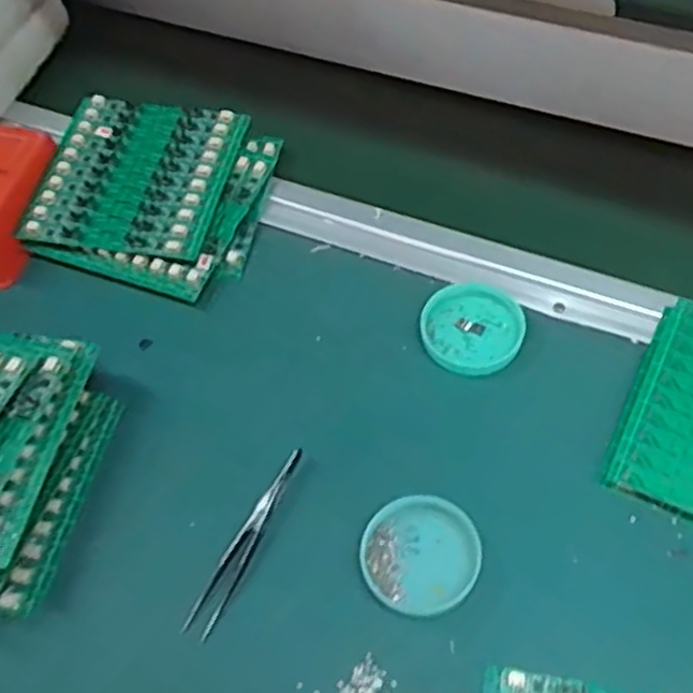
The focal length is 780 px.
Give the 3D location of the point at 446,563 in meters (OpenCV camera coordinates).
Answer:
(0.056, 0.121, 0.428)

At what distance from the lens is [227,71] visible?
83.8 cm

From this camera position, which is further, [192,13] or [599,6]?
[192,13]

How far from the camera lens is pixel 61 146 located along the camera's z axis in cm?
61.5

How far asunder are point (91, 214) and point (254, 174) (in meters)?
0.121

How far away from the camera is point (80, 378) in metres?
0.479

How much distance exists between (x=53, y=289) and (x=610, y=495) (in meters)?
0.405

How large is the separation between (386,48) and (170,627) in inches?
25.19

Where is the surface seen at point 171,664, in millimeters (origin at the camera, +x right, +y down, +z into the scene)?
(-92, 168, 414)

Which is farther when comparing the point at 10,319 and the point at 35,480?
the point at 10,319

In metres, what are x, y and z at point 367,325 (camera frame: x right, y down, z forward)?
(0.015, -0.014, 0.535)

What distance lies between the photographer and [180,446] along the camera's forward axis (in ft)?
1.628

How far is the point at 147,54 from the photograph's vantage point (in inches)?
30.81

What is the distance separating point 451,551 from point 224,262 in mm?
263

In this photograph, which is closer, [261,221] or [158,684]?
[158,684]

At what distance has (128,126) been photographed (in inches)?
24.90

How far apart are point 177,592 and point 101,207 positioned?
0.955 feet

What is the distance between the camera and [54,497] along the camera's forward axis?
46.5cm

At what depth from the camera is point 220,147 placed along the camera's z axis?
605 mm

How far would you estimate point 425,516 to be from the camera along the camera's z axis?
44.2 centimetres

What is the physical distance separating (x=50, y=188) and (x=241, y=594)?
0.335 metres

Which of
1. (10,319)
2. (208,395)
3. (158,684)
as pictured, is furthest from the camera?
(10,319)

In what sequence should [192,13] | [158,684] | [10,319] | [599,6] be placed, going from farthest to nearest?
[192,13] → [599,6] → [10,319] → [158,684]
